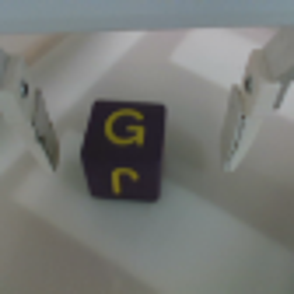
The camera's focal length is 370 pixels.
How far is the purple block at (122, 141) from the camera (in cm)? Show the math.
True size ≈ 4.5 cm
Opposite edges: (122, 103), (122, 197)
Size in pixels = 197 − 103 = 94 px
Distance from the camera = focal length × true size / size in pixels = 370 × 4.5 / 94 = 17.7 cm
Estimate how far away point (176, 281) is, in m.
0.167
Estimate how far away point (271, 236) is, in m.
0.180
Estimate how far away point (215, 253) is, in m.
0.174
